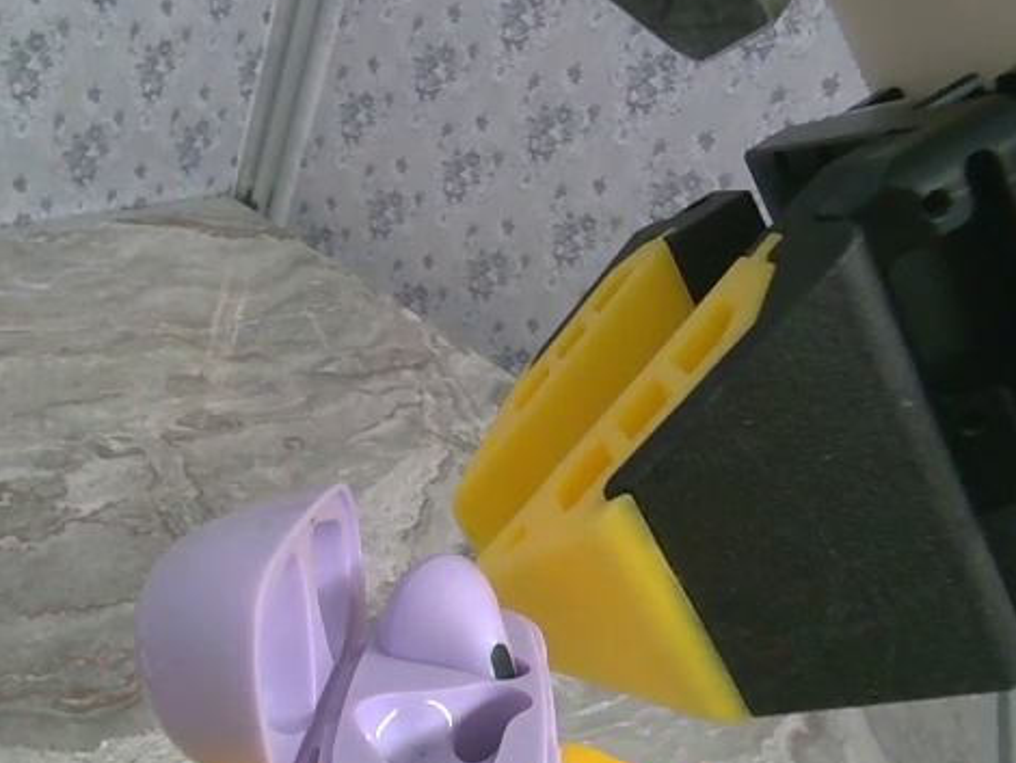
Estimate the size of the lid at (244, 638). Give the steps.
Real size ~ 2.4 cm
Opposite edges: (198, 762), (298, 497)
Size in pixels = sqrt((298 - 198)**2 + (762 - 497)**2) = 283 px
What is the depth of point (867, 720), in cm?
49.9
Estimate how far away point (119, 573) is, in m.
0.390
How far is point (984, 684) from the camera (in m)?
0.100
